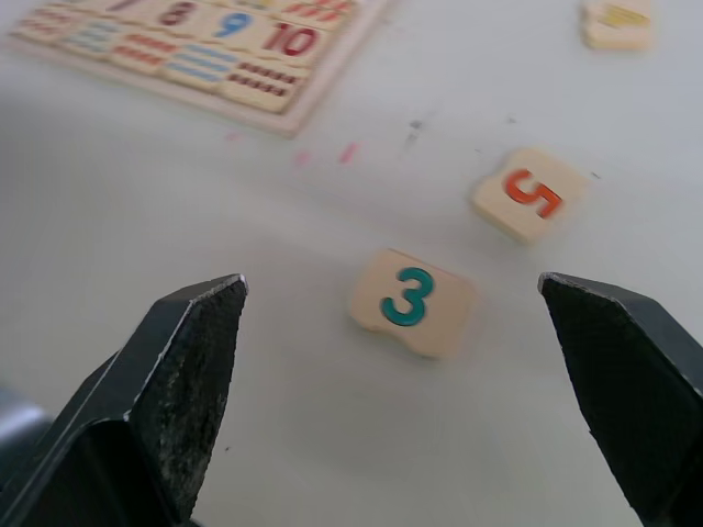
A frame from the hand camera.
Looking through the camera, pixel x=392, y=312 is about 14.3 centimeters away.
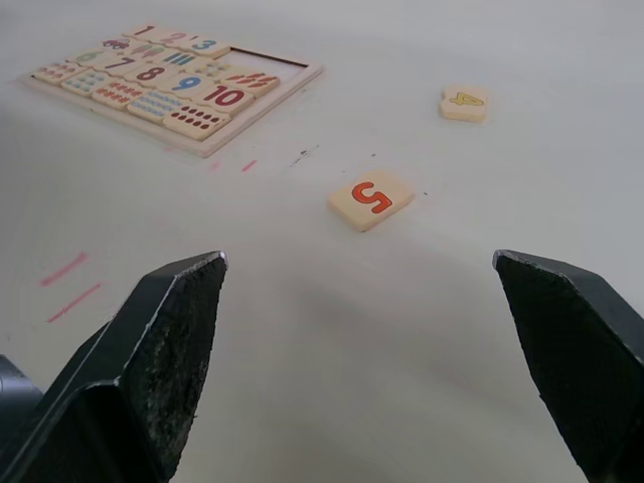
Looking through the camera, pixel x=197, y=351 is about 8.0 centimeters away.
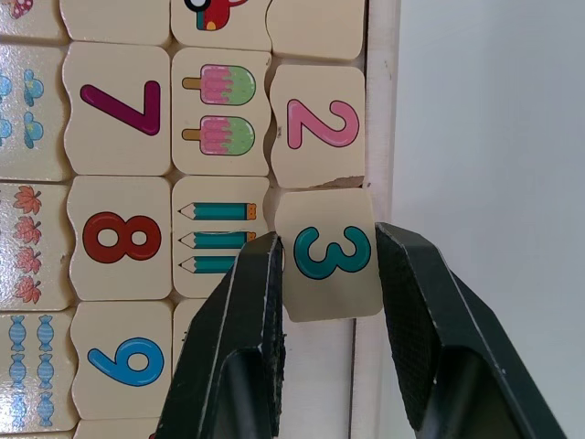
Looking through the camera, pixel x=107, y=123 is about 9.8 centimeters away.
